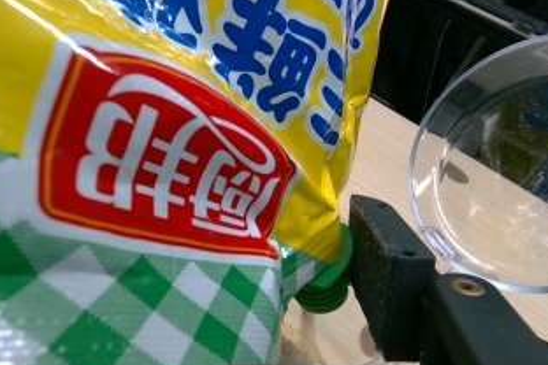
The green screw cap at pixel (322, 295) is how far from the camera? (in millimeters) roughly 99 millimeters
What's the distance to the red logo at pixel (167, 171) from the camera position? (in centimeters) roughly 5.8 centimeters
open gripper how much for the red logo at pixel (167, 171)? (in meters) roughly 0.026 meters
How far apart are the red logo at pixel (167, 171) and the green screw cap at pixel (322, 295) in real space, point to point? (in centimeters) roughly 5.8 centimeters
